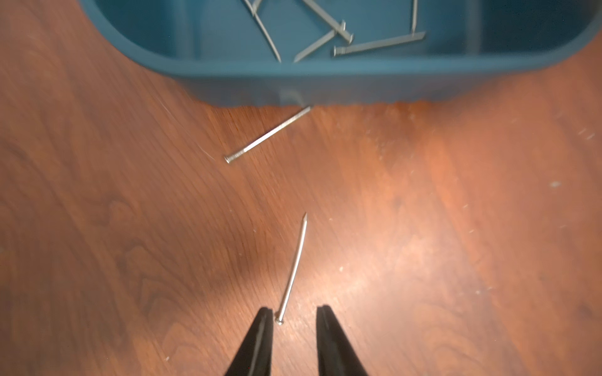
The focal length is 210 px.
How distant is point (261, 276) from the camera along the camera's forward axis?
0.506 feet

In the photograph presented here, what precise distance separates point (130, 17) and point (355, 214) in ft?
0.567

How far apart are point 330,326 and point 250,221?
93mm

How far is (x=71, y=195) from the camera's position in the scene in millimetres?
148

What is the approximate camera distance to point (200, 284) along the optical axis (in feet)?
0.498

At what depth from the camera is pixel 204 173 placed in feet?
0.500

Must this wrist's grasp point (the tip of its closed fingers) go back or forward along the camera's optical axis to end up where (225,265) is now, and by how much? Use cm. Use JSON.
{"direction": "forward", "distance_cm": 5.8}

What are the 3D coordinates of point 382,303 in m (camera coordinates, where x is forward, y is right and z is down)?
(0.159, 0.064, 0.080)

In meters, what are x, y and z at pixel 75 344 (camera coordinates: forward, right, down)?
(0.147, -0.156, 0.101)

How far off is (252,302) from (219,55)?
0.169 meters

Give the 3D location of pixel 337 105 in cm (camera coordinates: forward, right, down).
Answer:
(15.7, 3.0, -5.9)

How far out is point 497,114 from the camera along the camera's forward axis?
16.2cm

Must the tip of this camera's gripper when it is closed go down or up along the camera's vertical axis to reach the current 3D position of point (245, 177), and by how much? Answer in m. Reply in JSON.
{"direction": "up", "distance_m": 0.060}

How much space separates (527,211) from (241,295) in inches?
8.93

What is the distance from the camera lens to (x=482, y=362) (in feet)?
0.534

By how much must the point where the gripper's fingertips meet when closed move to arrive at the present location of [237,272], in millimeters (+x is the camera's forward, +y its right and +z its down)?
(58, -44, 5)

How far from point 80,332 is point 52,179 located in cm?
10.3

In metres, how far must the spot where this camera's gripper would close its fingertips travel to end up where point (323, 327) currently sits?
0.020

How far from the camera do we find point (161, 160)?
0.496 feet

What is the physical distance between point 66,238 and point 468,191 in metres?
0.296

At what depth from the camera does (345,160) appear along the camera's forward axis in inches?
6.20

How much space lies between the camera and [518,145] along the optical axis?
0.162m
